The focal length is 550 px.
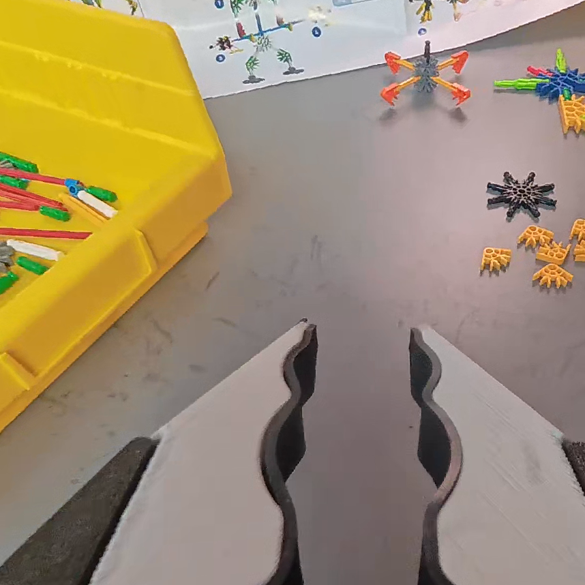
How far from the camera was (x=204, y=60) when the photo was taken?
1.550 ft

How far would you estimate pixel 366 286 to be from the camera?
0.288 meters

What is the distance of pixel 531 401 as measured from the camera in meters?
0.224

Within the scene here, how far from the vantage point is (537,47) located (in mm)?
441

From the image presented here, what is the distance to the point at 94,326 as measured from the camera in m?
0.256

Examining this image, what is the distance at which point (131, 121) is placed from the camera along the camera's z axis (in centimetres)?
31.5

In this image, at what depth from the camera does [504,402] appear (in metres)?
0.099

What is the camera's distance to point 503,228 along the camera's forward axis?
305mm

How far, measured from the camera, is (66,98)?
1.107ft

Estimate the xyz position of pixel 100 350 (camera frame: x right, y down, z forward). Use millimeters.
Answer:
(-92, 33, 283)

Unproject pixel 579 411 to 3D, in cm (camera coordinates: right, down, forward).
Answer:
(12.4, 5.2, 21.7)

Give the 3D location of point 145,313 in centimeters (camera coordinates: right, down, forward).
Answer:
(-7.3, 1.5, 29.6)
